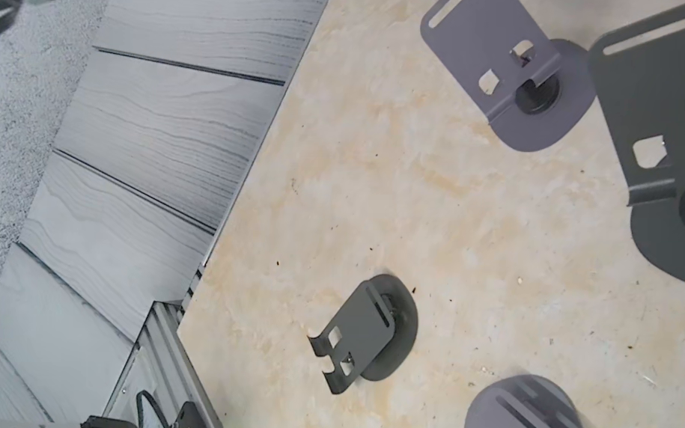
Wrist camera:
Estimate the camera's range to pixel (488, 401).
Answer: 330 mm.
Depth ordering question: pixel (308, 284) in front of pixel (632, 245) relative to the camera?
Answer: Nope
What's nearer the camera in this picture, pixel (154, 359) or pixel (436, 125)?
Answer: Pixel (436, 125) is in front.
